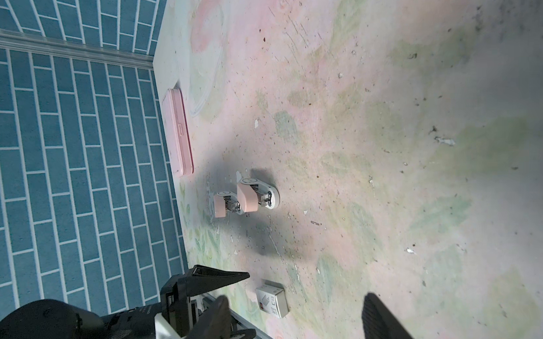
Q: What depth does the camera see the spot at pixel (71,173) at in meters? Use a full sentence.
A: The distance between the lens and the spot at pixel (71,173) is 0.699 m.
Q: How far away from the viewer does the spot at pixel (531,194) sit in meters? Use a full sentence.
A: The depth of the spot at pixel (531,194) is 0.103 m.
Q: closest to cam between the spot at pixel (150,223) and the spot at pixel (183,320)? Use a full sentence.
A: Of the two, the spot at pixel (150,223) and the spot at pixel (183,320), the one nearest the camera is the spot at pixel (183,320).
